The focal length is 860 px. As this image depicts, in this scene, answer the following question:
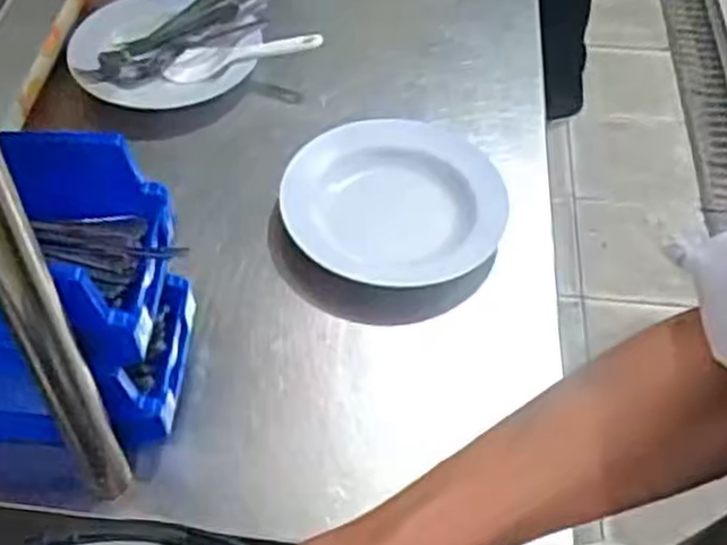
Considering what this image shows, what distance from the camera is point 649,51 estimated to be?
2545 mm

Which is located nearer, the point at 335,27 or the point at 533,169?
the point at 533,169

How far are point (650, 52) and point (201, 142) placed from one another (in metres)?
1.93

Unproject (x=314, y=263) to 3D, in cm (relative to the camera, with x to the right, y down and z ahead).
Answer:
(-4.8, -0.9, 81.0)

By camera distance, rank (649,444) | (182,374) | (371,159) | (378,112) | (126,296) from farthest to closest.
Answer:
(378,112)
(371,159)
(182,374)
(126,296)
(649,444)

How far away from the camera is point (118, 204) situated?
0.65 meters

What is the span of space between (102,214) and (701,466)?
1.481ft

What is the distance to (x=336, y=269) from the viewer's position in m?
0.80

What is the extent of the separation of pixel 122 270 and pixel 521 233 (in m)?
0.43

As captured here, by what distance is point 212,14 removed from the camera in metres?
1.03

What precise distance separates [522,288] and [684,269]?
3.878ft

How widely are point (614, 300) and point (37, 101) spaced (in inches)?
52.31

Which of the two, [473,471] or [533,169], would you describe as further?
[533,169]

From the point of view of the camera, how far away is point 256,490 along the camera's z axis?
2.299 feet

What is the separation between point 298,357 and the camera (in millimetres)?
782

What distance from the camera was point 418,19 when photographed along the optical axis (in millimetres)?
1122

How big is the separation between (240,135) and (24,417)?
423mm

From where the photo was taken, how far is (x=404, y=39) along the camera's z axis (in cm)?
109.4

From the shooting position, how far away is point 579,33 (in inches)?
81.69

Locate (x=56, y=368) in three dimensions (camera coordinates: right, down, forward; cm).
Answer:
(-20.1, 6.3, 54.6)

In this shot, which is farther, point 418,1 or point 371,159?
point 418,1

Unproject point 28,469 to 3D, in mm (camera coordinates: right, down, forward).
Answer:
(-295, 173, 732)

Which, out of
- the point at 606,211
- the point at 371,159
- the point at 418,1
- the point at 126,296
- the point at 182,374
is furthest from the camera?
the point at 606,211
